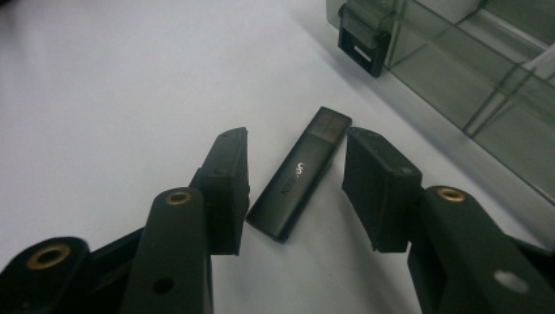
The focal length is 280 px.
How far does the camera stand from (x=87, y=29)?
0.193m

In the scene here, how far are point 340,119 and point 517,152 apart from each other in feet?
0.211

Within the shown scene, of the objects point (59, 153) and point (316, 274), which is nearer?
point (316, 274)

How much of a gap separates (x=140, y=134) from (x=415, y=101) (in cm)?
13.6

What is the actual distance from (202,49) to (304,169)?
0.333 ft

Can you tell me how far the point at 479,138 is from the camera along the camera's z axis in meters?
0.112

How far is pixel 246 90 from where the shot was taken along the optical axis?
0.485 ft

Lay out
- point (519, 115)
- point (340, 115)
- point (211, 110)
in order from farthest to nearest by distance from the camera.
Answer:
point (211, 110), point (340, 115), point (519, 115)

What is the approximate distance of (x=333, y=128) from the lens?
123 millimetres

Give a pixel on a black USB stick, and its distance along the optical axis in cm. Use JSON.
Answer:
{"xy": [300, 173], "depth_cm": 11.6}

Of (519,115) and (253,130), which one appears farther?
(253,130)

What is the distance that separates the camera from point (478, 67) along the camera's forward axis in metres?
0.091

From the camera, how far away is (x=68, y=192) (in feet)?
0.451

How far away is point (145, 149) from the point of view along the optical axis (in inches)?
5.57

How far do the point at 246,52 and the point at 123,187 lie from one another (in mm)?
95

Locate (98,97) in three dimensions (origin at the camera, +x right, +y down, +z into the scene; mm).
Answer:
(-102, -35, 163)

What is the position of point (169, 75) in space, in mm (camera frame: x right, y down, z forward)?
(-61, -47, 162)

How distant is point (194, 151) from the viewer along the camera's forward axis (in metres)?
0.137
